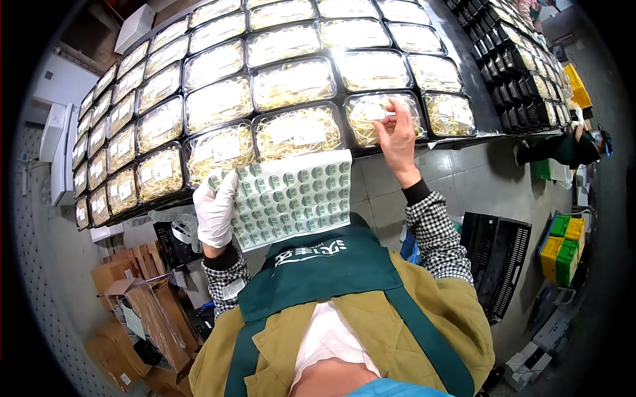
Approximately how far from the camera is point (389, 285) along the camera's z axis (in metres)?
0.254

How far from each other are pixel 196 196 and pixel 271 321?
7.63 inches

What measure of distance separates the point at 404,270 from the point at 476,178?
5.345 feet

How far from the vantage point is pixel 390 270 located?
0.962ft

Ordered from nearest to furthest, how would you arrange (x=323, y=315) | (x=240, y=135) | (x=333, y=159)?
(x=323, y=315)
(x=333, y=159)
(x=240, y=135)

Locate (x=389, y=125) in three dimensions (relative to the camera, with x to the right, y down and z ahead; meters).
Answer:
(0.128, -0.160, 0.400)

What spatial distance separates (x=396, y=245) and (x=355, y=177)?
0.629 m

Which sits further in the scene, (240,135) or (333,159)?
(240,135)

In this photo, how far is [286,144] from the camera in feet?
1.281

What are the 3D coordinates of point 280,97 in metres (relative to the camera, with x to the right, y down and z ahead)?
(-0.101, -0.221, 0.386)

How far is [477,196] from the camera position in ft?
4.886

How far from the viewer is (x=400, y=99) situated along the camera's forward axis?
0.409m

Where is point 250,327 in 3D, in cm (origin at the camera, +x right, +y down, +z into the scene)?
(-10.1, 16.2, 21.1)

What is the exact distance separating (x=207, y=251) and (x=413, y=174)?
38.7 cm

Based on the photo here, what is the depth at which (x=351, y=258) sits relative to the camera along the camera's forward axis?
1.055 ft

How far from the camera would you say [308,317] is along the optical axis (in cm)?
22.1

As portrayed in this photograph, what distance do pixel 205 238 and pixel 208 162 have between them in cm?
20.3

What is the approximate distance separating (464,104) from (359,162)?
3.408ft

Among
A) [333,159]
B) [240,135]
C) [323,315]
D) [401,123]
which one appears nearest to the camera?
[323,315]

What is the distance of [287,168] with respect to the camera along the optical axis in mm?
276

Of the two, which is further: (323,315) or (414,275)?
(414,275)

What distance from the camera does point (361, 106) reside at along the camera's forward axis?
402mm

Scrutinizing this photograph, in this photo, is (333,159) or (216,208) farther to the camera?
(333,159)
